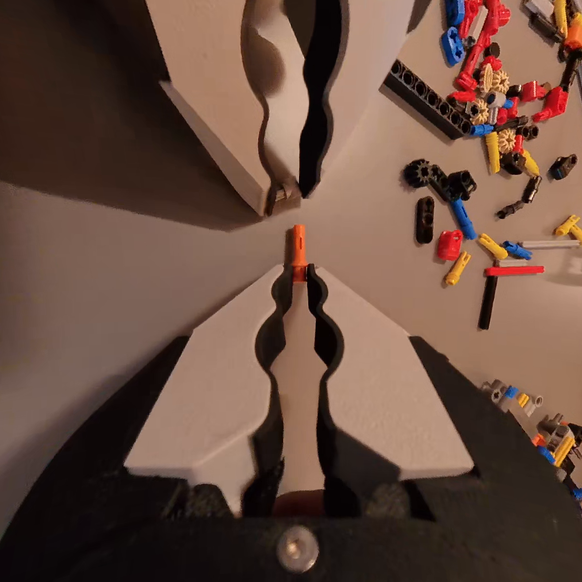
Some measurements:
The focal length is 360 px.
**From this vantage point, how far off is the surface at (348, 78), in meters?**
Depth: 0.101 meters.

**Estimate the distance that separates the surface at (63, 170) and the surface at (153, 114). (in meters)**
About 0.036 meters apart.

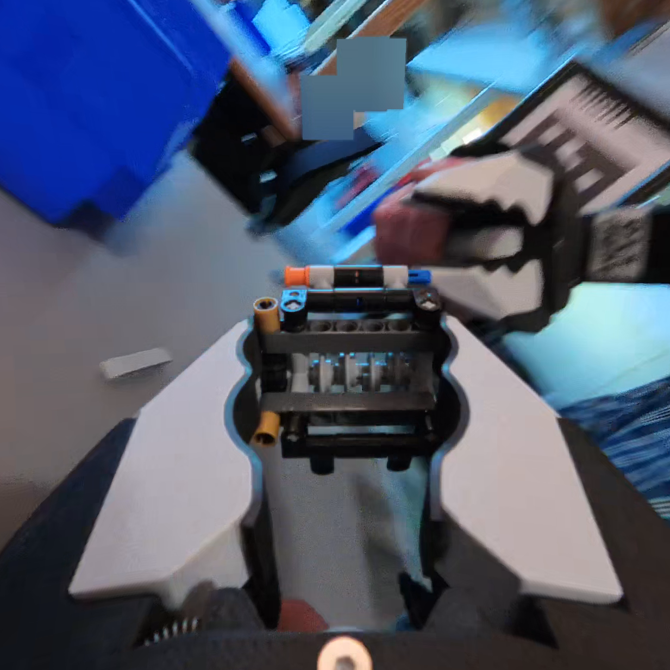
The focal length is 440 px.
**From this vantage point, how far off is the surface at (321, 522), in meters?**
Depth: 0.242 meters.

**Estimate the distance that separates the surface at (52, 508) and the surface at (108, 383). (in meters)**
About 0.124 meters apart.

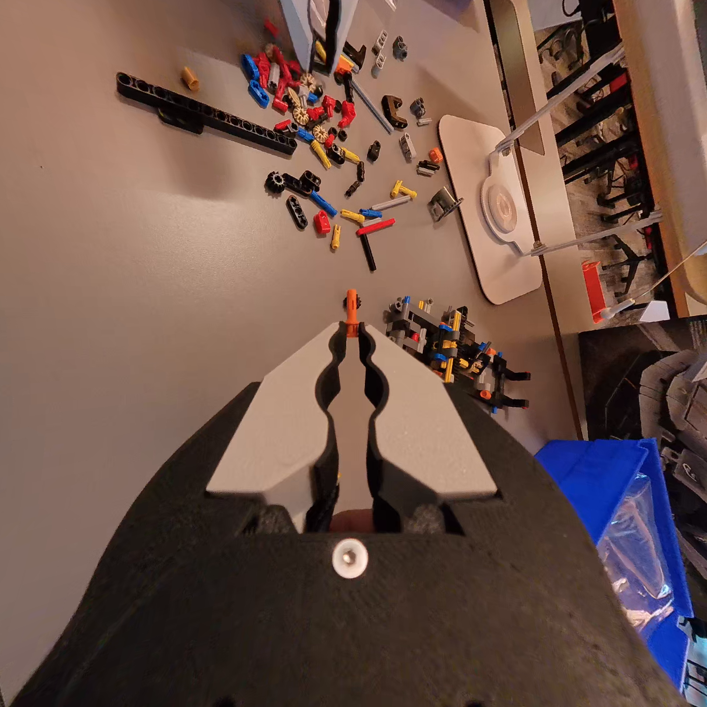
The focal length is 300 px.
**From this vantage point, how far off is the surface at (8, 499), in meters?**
Depth: 0.125 meters.

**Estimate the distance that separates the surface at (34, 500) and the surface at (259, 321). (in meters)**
About 0.132 meters apart.

